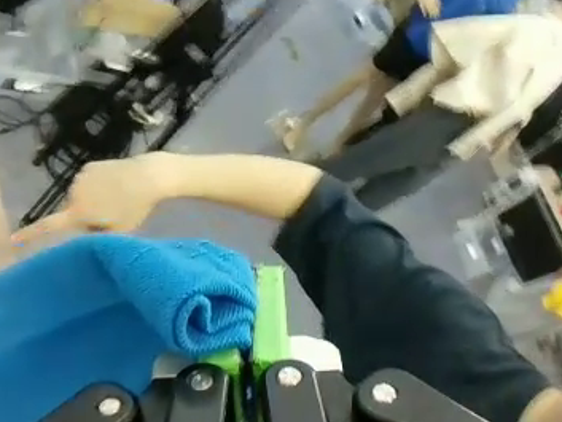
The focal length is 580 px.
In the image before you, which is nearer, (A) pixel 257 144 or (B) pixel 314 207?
(B) pixel 314 207

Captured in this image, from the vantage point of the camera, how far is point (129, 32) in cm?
226.2

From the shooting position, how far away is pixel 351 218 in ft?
2.29

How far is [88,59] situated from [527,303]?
7.120 ft

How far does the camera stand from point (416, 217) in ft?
12.12

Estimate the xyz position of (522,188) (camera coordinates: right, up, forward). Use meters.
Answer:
(1.889, 0.149, 4.259)

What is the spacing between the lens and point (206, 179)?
66.0cm

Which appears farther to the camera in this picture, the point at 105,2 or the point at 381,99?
the point at 381,99

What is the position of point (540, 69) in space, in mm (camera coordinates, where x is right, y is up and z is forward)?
(955, 505, 1933)

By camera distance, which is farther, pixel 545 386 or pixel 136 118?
pixel 136 118

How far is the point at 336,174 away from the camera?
98.07 inches

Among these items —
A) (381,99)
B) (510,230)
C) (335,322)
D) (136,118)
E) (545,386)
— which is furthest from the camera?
(510,230)

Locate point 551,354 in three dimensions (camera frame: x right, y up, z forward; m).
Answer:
(2.196, -1.204, 4.291)

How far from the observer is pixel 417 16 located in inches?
92.20

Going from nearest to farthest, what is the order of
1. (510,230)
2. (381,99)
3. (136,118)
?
(136,118), (381,99), (510,230)

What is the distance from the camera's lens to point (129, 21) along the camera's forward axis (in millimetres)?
2176

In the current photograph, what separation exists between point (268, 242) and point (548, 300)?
1.27 m

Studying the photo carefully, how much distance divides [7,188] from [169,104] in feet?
2.32

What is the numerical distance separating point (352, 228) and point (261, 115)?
234.3 cm

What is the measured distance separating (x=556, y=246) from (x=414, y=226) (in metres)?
1.15

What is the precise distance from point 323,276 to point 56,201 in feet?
3.71

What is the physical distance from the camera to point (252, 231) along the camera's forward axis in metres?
2.51

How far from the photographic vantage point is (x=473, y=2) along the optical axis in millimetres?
2220
